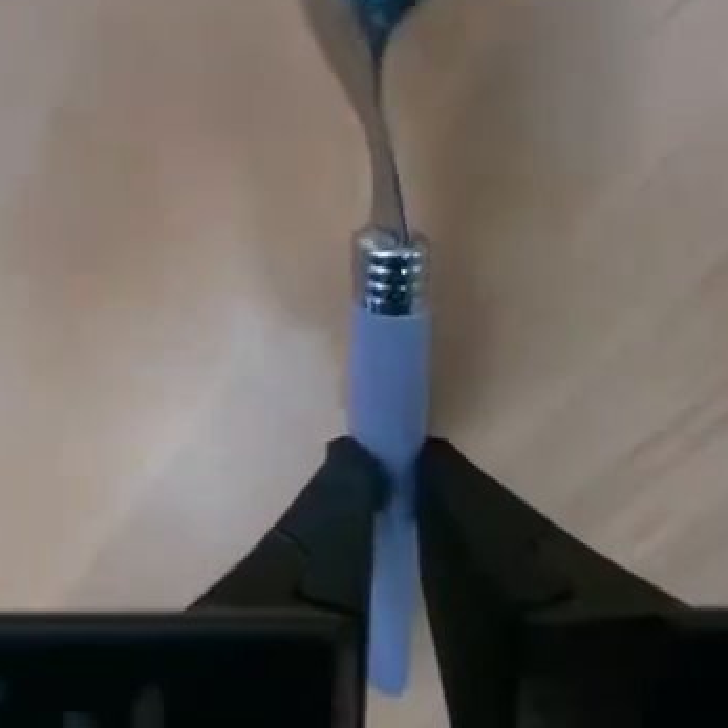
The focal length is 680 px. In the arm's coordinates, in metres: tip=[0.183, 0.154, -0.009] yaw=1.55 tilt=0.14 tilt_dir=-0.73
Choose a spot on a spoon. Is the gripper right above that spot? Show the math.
Spoon: pixel (389, 338)
Spot straight below the gripper: (399, 462)
Offset right in the picture ≈ -0.003 m
Offset up in the picture ≈ 0.028 m
Picture right, in the arm's axes = (cos(yaw), sin(yaw)) = (cos(1.55), sin(1.55)) = (0.021, 1.000)
Picture up, in the arm's axes = (-sin(yaw), cos(yaw)) = (-1.000, 0.021)
Move = offset right × picture right + offset up × picture up = -0.003 × (0.021, 1.000) + 0.028 × (-1.000, 0.021) = (-0.028, -0.002) m
Goal = tip + move = (0.183, 0.154) + (-0.028, -0.002) = (0.155, 0.152) m
Length of the move = √((-0.028)² + (-0.002)²) = 0.028 m
Lined up (within 0.02 m)? 0.028 ≥ 0.02, so no
